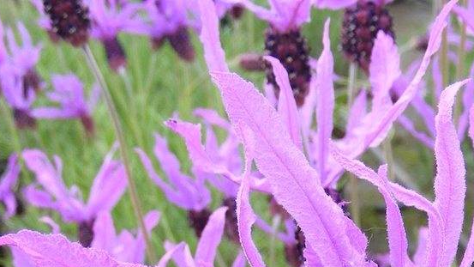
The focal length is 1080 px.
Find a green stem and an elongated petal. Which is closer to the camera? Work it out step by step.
Green stem: at (123, 153), depth: about 23.7 cm
Elongated petal: at (309, 208), depth: about 13.3 cm
Comparison: 13.3 < 23.7
Answer: elongated petal
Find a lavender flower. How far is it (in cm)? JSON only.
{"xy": [73, 196], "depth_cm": 30.1}
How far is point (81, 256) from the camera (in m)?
0.123
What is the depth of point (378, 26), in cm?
24.0
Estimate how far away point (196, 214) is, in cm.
28.0
